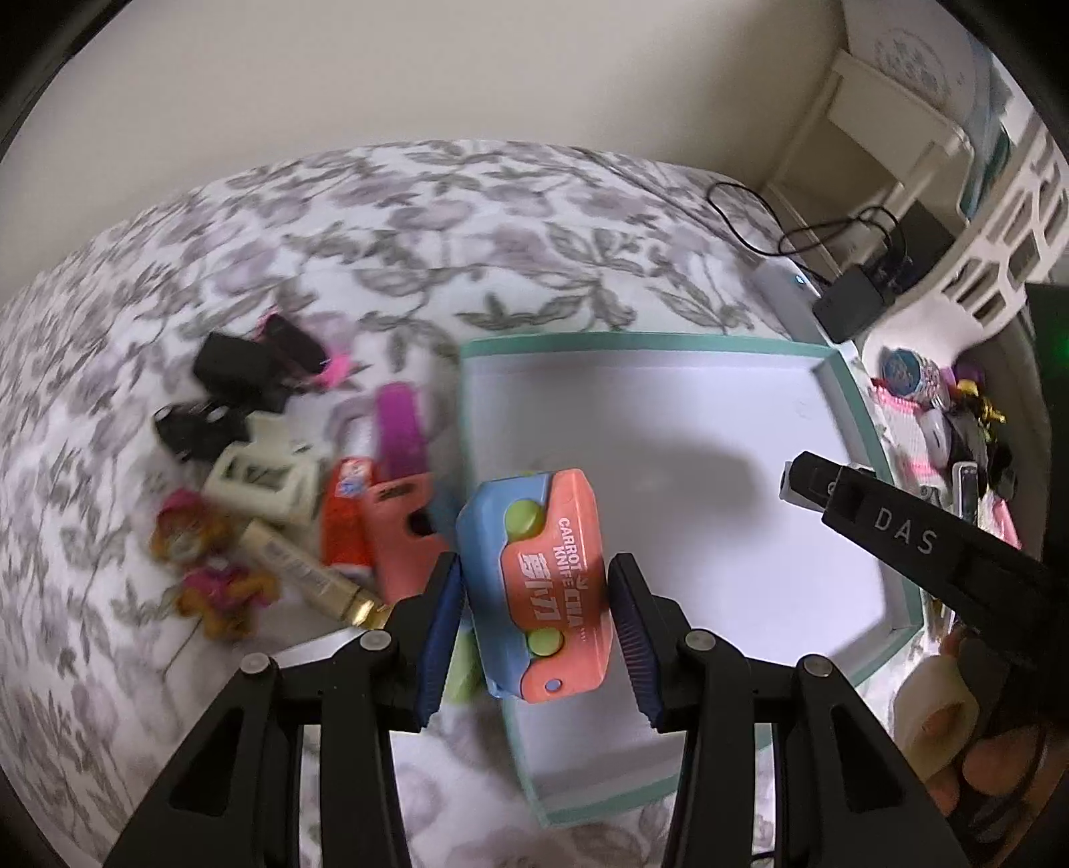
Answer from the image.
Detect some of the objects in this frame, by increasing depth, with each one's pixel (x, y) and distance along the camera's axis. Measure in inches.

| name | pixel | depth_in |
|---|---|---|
| beige tube | [326, 589] | 6.1 |
| red glue bottle | [346, 547] | 6.4 |
| white plastic clip | [274, 478] | 6.4 |
| white tray | [683, 444] | 9.0 |
| black power adapter | [852, 302] | 9.0 |

